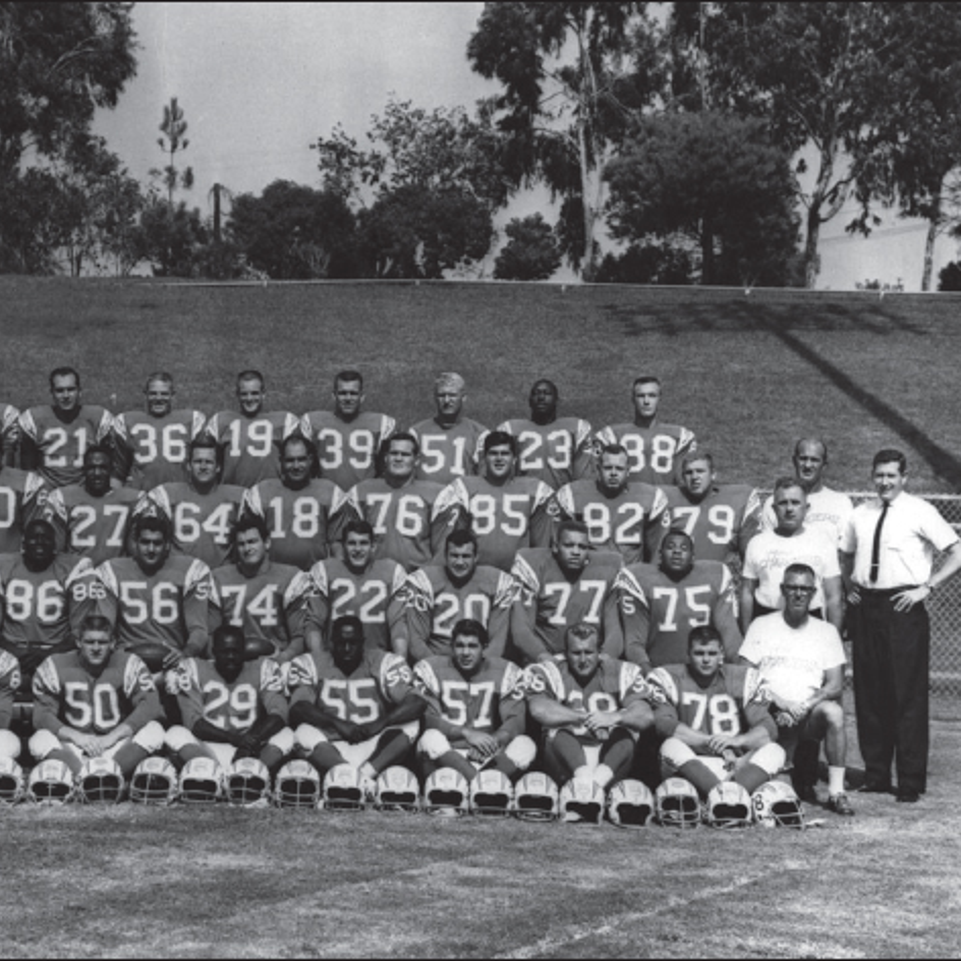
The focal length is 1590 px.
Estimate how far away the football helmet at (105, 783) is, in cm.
751.2
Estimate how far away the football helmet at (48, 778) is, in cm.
746.1
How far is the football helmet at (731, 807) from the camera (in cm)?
727.0
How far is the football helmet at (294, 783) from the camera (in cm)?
754.3
